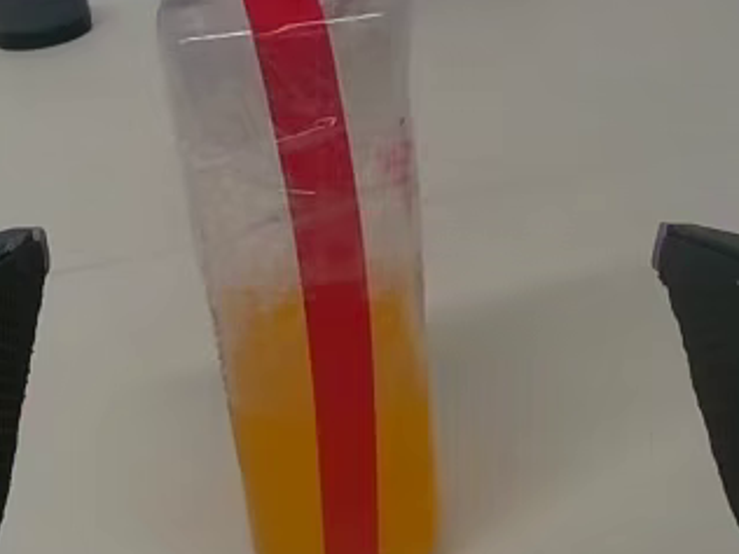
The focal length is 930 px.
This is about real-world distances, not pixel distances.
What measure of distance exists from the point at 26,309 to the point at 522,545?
0.148 metres

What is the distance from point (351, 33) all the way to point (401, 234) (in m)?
0.039

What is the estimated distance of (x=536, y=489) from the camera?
22.6 centimetres

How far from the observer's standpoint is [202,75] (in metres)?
0.143

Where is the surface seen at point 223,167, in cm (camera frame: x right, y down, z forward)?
(-2.4, -1.8, 15.2)

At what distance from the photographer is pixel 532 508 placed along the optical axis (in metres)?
0.221

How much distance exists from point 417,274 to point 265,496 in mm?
57

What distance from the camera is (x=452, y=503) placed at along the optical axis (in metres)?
0.224

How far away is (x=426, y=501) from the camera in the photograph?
200mm

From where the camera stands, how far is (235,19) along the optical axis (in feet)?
0.459

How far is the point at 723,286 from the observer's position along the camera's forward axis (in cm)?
9.4

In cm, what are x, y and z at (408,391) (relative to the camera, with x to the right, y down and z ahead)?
(0.7, 2.2, 18.3)

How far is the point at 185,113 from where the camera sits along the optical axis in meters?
0.148

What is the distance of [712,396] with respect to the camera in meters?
0.099

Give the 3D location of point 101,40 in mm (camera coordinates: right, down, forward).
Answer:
(-157, -138, 519)
